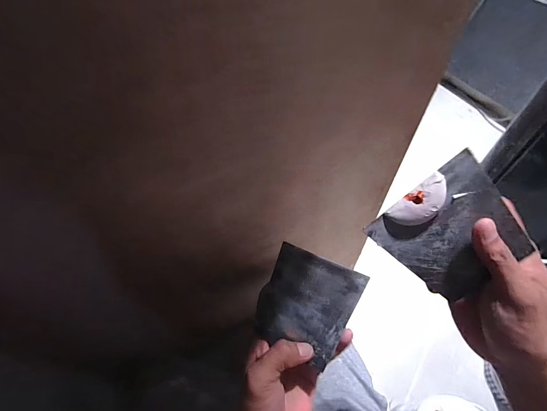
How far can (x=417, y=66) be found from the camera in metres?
0.375

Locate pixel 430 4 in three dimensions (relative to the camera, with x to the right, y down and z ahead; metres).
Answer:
(0.171, -0.218, 0.312)

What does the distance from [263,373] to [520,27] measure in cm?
157.7

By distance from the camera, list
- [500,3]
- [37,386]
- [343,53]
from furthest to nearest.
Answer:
[500,3] → [37,386] → [343,53]

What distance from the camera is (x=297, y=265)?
1.018 ft

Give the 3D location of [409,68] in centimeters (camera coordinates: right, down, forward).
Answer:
(17.6, -17.7, 37.2)

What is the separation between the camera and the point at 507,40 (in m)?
1.196

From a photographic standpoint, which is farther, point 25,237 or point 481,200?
point 25,237

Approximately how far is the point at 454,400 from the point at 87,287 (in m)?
0.730

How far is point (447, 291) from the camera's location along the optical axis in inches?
9.94

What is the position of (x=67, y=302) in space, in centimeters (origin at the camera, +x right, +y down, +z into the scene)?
(-33.8, 16.0, 47.1)

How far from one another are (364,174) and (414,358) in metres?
0.587

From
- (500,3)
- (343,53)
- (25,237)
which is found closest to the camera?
(343,53)

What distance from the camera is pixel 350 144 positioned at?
44.6cm

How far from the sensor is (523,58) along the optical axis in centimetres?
116.0

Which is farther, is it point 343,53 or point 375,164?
point 375,164

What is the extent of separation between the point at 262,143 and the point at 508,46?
1.428m

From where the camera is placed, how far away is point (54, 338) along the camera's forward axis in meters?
0.453

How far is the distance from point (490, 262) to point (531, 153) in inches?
26.12

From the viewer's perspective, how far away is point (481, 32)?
4.217ft

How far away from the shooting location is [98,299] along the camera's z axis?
0.531 meters

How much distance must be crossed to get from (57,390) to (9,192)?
33.8 centimetres
